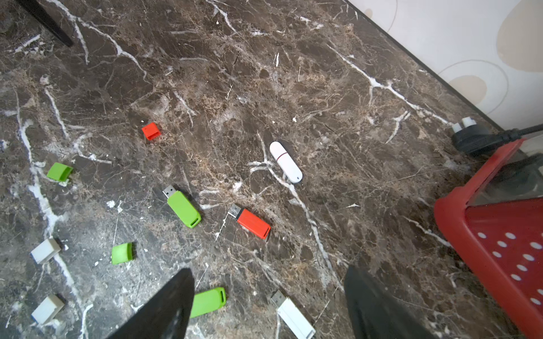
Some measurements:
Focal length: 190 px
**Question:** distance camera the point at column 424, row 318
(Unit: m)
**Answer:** It's roughly 0.216 metres from the lens.

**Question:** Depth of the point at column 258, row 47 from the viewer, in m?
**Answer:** Its depth is about 0.309 metres.

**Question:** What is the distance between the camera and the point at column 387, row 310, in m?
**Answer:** Depth: 0.065 metres.

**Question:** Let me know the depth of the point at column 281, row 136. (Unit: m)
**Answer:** The point at column 281, row 136 sits about 0.267 metres away.

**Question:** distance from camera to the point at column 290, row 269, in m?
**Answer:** Depth: 0.220 metres.

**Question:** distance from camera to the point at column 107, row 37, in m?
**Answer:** Somewhere near 0.292 metres.

